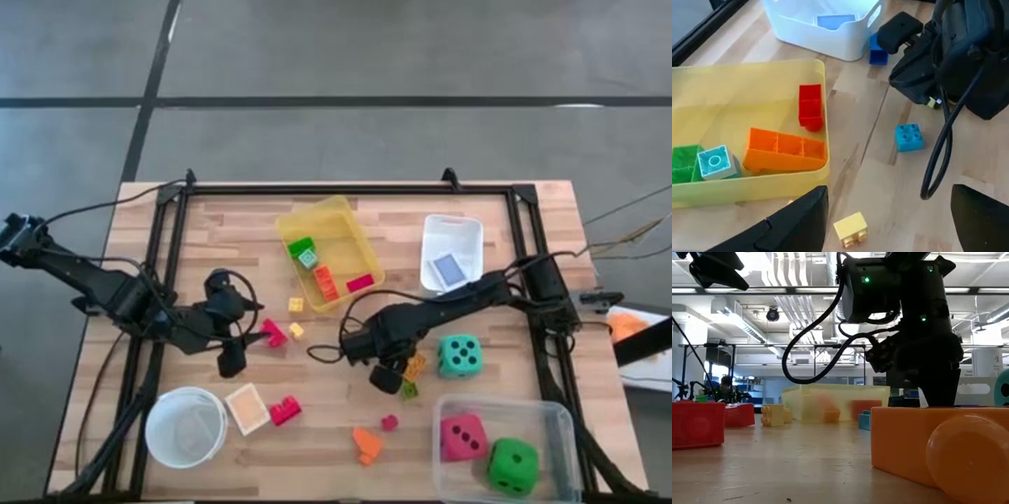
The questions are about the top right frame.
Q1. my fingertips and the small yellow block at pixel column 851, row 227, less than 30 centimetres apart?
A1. yes

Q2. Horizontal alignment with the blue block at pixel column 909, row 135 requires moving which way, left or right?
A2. Right, judging by the image.

